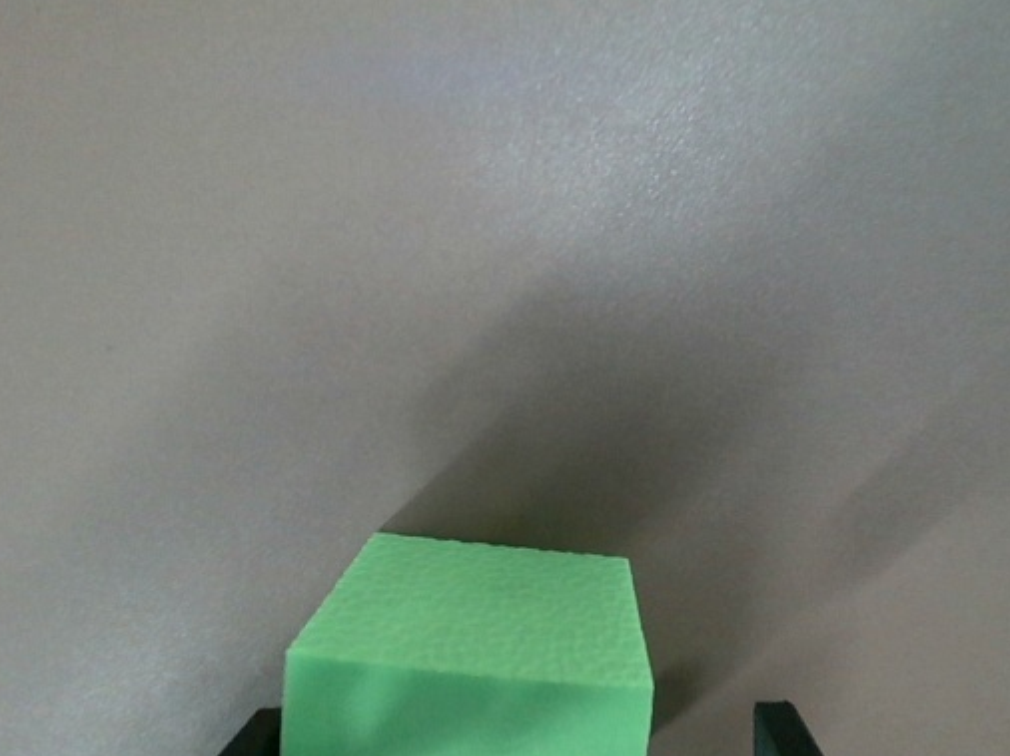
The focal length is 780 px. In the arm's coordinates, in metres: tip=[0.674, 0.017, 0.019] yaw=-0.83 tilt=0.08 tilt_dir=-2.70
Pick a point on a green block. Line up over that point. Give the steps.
Green block: at (466, 709)
Where the gripper would land: (528, 714)
Offset right in the picture ~ -0.007 m
Offset up in the picture ~ 0.022 m
Picture right, in the arm's axes = (cos(yaw), sin(yaw)) = (cos(-0.83), sin(-0.83)) = (0.675, -0.738)
Picture up, in the arm's axes = (-sin(yaw), cos(yaw)) = (0.738, 0.675)
Move = offset right * picture right + offset up * picture up = -0.007 * (0.675, -0.738) + 0.022 * (0.738, 0.675) = (0.012, 0.020) m
Target = tip + move = (0.674, 0.017) + (0.012, 0.020) = (0.686, 0.037) m
Distance to move = sqrt(0.012**2 + 0.020**2) = 0.023 m
Lined up already (within 0.02 m)? 0.023 >= 0.02, so no
